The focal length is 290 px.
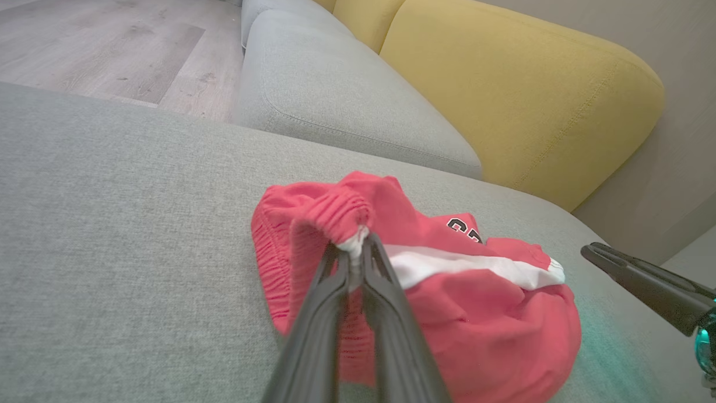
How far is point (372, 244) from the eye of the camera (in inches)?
3.66

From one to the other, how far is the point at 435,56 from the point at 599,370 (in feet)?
3.509

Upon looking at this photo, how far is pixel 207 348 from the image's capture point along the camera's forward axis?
0.128 m

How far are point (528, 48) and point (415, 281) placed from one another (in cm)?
86.3

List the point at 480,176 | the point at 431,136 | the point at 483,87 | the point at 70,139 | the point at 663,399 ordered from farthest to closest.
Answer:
the point at 483,87 → the point at 480,176 → the point at 431,136 → the point at 663,399 → the point at 70,139

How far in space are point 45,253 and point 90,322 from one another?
4.9cm

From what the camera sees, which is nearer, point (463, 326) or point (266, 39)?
point (463, 326)

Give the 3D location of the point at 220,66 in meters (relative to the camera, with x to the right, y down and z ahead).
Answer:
(-0.692, -0.677, 1.440)

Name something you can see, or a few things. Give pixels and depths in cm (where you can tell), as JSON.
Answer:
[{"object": "garment", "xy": [481, 309]}, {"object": "yellow backrest", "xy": [522, 88], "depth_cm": 72.0}]

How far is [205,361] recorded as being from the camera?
0.405ft

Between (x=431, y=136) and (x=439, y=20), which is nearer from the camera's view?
(x=431, y=136)

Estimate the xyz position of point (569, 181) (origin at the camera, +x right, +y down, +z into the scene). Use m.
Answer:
(0.534, -0.051, 0.717)

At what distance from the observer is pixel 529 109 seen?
68.9 centimetres

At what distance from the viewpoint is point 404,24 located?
1.311 meters

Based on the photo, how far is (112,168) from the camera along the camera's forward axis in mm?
191

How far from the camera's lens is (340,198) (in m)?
0.098

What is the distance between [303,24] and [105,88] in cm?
71.4

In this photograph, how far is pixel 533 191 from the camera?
0.711 meters
